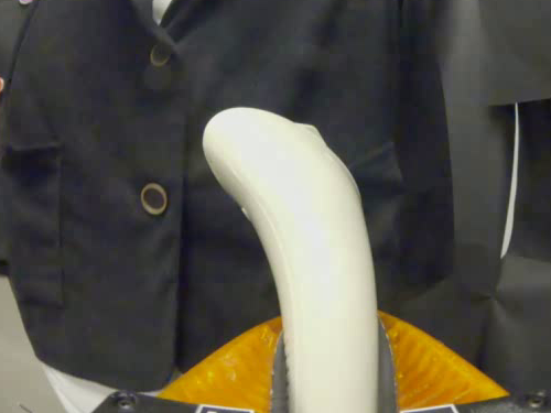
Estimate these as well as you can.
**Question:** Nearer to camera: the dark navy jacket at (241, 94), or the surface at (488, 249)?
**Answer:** dark navy jacket at (241, 94)

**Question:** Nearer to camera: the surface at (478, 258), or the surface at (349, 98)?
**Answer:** surface at (349, 98)

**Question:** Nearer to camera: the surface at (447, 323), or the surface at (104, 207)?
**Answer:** surface at (104, 207)

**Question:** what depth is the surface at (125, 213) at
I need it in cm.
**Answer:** 24.9

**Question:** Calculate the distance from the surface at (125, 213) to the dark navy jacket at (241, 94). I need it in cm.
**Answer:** 13.4

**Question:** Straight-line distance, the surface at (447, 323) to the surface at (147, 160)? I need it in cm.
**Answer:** 76.8

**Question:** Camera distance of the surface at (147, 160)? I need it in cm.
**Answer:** 24.9

